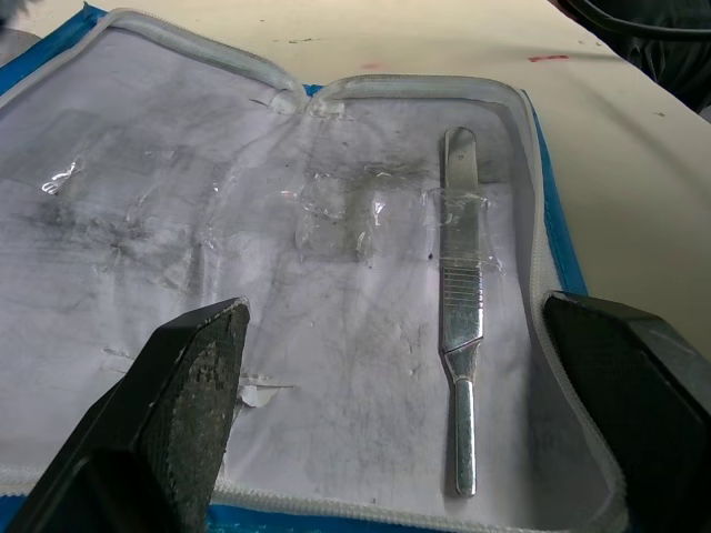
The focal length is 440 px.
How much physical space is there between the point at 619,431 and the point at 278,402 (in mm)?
61

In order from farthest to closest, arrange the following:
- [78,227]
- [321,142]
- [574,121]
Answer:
[574,121]
[321,142]
[78,227]

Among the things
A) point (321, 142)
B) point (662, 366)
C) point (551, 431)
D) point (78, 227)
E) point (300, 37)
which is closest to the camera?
point (662, 366)

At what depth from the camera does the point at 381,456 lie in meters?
0.081

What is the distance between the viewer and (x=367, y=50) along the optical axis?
0.219 metres

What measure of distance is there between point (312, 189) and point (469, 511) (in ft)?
0.308

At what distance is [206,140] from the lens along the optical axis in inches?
5.54

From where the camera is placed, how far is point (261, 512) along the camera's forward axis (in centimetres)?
7.4

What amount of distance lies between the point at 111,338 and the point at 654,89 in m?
0.236

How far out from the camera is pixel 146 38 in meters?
0.168

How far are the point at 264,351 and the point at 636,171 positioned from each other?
0.462 feet

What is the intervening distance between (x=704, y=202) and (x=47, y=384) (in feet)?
0.622

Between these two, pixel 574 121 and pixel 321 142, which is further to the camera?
pixel 574 121

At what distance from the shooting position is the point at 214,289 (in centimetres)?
10.5

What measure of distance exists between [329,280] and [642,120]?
156 mm

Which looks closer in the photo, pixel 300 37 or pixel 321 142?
pixel 321 142

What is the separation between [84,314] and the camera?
0.094 meters

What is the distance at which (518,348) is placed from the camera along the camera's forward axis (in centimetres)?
9.6

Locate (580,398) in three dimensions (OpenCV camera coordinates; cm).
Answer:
(4.4, 2.6, 8.5)

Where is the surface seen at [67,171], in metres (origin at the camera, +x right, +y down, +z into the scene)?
(-0.082, -0.026, 0.120)

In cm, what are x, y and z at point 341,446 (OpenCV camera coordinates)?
(-0.3, 3.4, 8.2)

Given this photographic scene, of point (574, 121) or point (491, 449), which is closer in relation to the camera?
point (491, 449)

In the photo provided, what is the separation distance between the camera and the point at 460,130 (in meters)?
0.155
